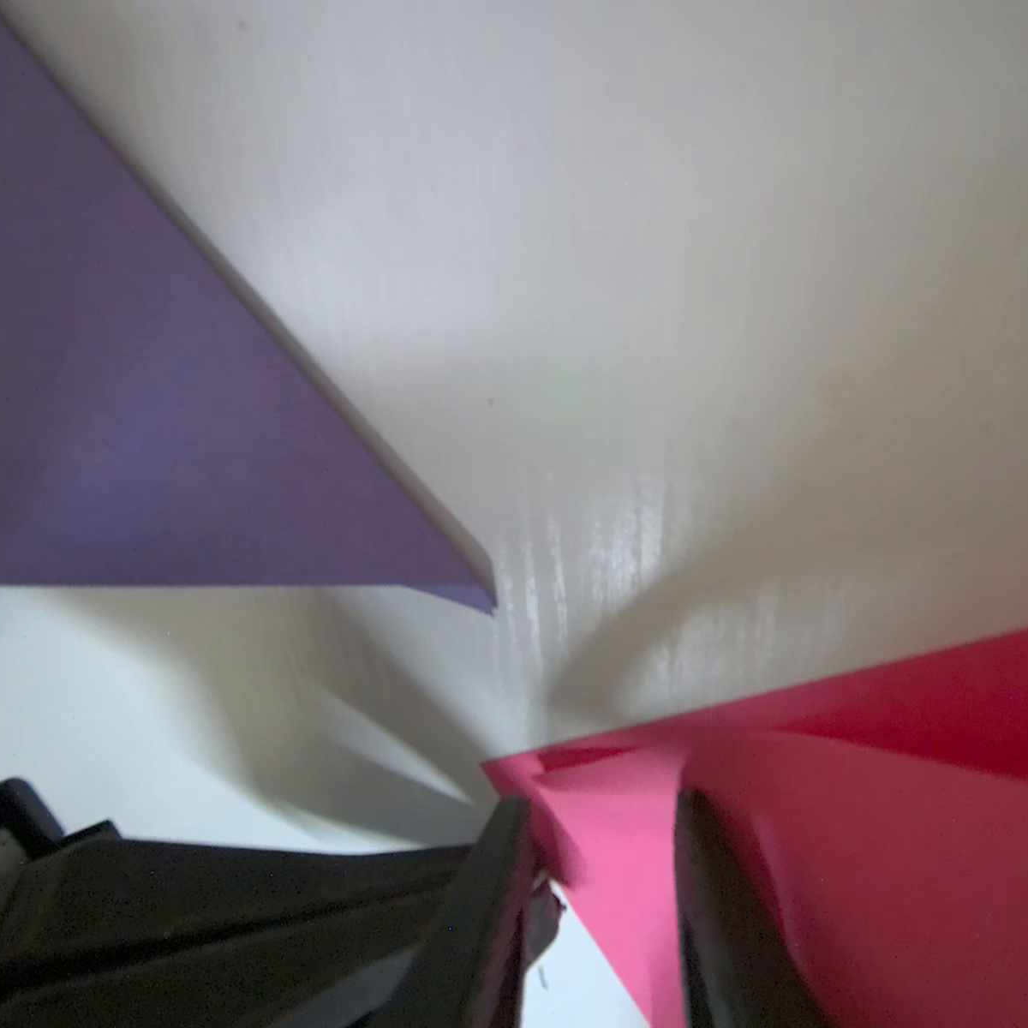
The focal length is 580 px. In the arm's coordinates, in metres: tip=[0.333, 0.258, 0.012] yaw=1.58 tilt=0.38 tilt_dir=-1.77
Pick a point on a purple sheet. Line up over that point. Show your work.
Purple sheet: pixel (116, 400)
Where the gripper would land: (604, 813)
Gap right in the picture: about -0.084 m
Gap up in the picture: about 0.061 m
Picture right, in the arm's axes = (cos(yaw), sin(yaw)) = (cos(1.58), sin(1.58)) = (-0.009, 1.000)
Picture up, in the arm's axes = (-sin(yaw), cos(yaw)) = (-1.000, -0.009)
Move = gap right * picture right + gap up * picture up = -0.084 * (-0.009, 1.000) + 0.061 * (-1.000, -0.009) = (-0.060, -0.085) m
Target = tip + move = (0.333, 0.258) + (-0.060, -0.085) = (0.273, 0.173) m
Distance to move = sqrt((-0.060)^2 + (-0.085)^2) = 0.104 m
Lined up to begin with (within 0.02 m)? 0.104 >= 0.02, so no
